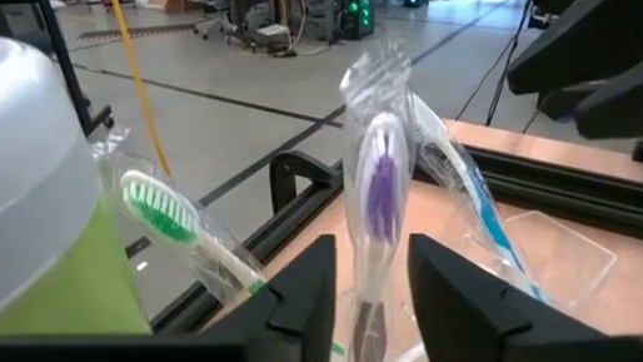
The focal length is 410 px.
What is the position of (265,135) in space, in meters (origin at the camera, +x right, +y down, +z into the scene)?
(-0.343, -0.279, 2.513)

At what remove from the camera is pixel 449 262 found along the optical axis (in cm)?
8.6

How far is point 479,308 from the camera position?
6.5cm

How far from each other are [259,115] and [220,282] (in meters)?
2.685

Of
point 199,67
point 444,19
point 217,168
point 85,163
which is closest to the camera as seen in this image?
point 85,163

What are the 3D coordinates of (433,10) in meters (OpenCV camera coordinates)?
(1.481, -2.253, 5.278)

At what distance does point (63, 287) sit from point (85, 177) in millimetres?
25

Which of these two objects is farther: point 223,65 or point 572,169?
point 223,65

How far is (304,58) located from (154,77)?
4.539ft

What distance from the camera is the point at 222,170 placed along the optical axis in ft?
7.064

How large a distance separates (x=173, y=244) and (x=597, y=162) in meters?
0.483

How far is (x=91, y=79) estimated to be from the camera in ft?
11.622

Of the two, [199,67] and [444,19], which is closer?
[199,67]

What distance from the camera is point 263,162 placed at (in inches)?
87.33

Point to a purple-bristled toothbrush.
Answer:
(370,277)

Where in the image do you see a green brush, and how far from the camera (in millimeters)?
[167, 213], 132 millimeters

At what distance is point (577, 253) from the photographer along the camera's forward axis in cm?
33.0

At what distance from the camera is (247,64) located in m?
3.831

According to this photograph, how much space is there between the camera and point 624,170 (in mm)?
431
